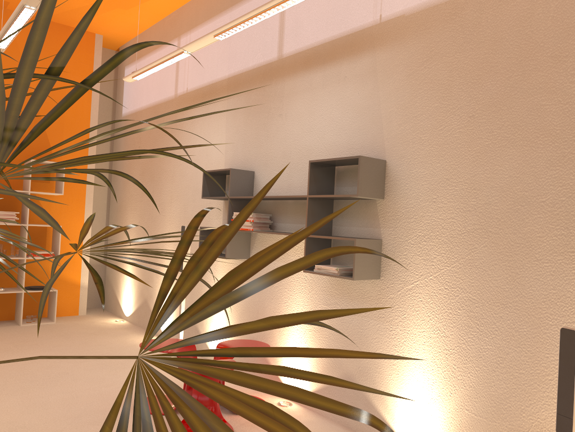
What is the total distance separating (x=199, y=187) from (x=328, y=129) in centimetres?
197

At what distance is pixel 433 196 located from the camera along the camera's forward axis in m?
3.01

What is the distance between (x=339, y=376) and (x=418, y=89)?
202 cm

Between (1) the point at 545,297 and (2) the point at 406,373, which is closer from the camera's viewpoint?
(1) the point at 545,297

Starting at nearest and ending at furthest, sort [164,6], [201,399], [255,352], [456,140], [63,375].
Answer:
1. [255,352]
2. [456,140]
3. [201,399]
4. [63,375]
5. [164,6]

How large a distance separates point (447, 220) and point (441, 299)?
46cm

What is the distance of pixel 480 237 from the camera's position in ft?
9.04

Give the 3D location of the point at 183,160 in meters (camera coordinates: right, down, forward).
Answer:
(-0.29, -0.16, 1.39)

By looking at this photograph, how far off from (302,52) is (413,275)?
205 centimetres

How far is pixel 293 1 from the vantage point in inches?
125

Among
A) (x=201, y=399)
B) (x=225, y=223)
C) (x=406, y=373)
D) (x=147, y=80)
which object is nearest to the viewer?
(x=406, y=373)

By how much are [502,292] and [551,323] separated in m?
0.28

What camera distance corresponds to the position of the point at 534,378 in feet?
8.17

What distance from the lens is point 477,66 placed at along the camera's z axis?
2829mm

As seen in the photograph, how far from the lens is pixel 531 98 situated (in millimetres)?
2578

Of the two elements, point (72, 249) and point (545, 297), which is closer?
point (545, 297)

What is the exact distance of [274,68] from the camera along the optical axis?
433cm

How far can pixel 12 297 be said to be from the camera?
6247 millimetres

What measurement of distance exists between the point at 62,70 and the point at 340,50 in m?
3.01

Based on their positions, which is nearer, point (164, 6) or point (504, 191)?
point (504, 191)

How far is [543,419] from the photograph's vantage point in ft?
8.04

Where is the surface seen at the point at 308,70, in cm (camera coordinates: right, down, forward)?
(17, -116, 397)

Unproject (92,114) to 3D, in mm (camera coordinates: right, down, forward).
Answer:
(-2670, -1387, 6814)
